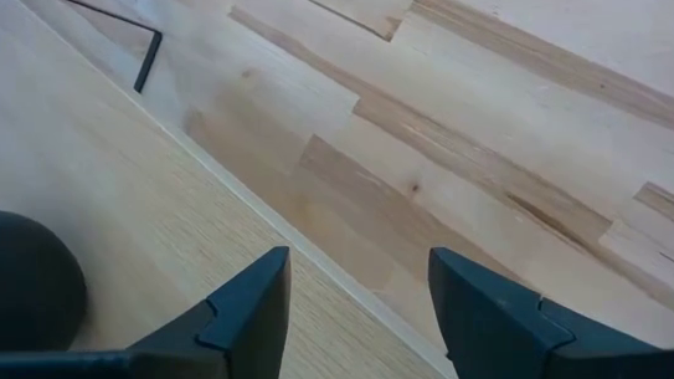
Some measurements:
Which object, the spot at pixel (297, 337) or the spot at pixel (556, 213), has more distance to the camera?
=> The spot at pixel (556, 213).
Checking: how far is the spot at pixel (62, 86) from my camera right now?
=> 23.5 cm.
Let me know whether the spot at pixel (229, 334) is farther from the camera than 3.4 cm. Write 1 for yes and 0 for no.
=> 1
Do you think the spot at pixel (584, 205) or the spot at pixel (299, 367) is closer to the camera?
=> The spot at pixel (299, 367).
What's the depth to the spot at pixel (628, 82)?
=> 23.3 cm.
